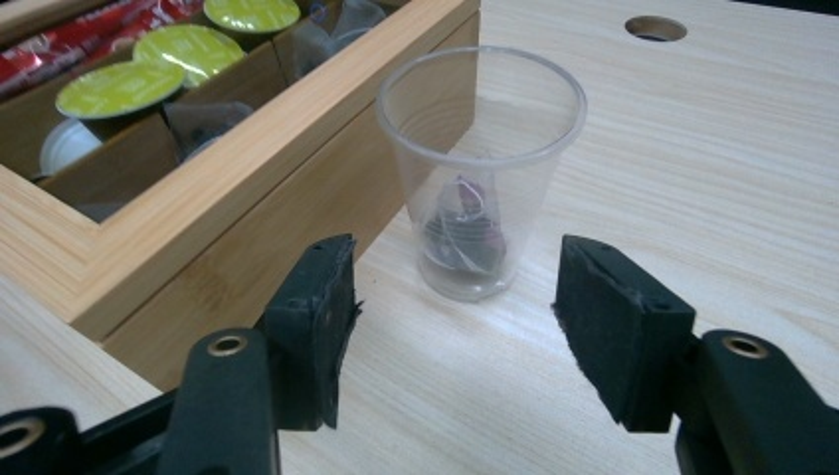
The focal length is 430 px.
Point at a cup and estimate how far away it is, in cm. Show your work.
Location: (481, 105)
Endpoints: (417, 248), (508, 48)
Apparent size = √((508 − 417)² + (248 − 48)²) = 220 px
Real size ≈ 8.7 cm
Distance = focal length × real size ÷ apparent size = 430 × 8.7 ÷ 220 = 17.0 cm
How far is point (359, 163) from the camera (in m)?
0.190
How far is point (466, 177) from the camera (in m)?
0.129
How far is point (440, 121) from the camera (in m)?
0.184
